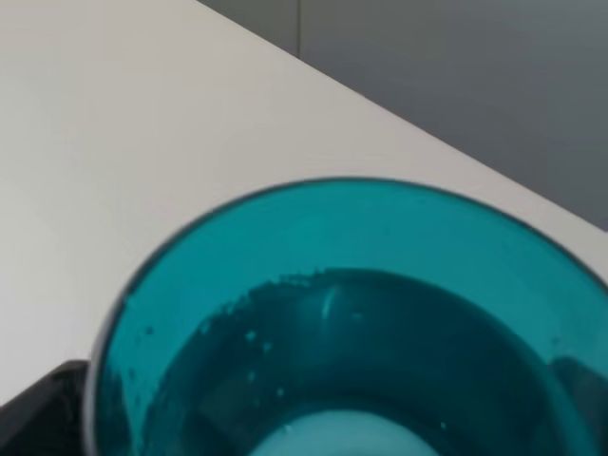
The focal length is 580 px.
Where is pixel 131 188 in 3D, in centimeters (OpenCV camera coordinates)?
(-6.5, -1.5, 21.7)

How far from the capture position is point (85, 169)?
225 millimetres

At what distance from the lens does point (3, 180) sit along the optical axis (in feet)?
0.719

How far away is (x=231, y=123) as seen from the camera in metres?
0.247

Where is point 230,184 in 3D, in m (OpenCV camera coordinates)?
(-0.028, -0.017, 0.217)

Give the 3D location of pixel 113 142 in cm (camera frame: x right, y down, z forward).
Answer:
(-7.8, -3.5, 23.7)

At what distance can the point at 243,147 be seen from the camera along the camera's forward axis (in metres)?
0.234

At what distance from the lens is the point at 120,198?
0.702 feet

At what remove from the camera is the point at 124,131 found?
242 millimetres

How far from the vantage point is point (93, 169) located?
0.225 metres

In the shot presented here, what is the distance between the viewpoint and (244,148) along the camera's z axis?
233mm

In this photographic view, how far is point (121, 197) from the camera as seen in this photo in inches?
8.44
